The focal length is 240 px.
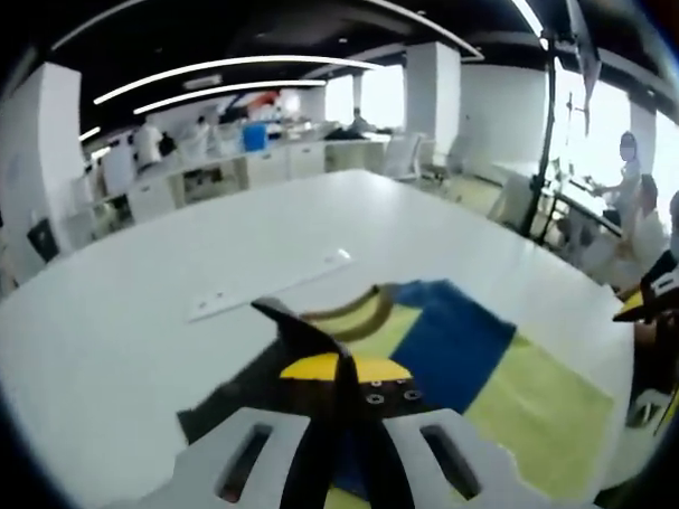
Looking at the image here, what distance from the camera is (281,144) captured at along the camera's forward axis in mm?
2150

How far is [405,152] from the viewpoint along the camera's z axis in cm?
228.5

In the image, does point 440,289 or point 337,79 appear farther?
point 337,79

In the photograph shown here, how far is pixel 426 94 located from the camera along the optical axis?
3411 mm

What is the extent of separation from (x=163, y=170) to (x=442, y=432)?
2.47m

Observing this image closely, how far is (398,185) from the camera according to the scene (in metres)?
0.84

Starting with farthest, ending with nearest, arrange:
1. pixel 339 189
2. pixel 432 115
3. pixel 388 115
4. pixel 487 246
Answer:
pixel 388 115 → pixel 432 115 → pixel 339 189 → pixel 487 246

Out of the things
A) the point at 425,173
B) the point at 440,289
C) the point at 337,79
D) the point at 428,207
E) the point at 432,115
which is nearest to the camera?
the point at 440,289

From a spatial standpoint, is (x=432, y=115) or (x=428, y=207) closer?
(x=428, y=207)

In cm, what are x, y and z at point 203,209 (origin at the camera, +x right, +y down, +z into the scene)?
(-45.3, -14.8, 68.8)

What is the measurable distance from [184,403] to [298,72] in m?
7.23

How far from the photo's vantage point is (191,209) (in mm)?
696

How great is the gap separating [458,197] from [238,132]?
2.94 metres

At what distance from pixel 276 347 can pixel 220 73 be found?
6.72 m

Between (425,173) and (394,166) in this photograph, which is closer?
(394,166)

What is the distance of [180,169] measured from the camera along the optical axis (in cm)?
159.2

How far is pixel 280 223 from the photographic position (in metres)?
0.57

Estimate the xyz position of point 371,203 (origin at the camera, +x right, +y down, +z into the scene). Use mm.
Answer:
(93, -148, 672)

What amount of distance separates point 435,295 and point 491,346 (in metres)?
0.12

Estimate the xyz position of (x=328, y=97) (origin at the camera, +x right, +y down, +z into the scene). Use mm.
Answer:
(-332, -4379, 5628)

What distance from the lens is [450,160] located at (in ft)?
9.74

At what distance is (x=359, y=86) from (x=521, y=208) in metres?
5.24

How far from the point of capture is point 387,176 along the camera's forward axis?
7.765 feet
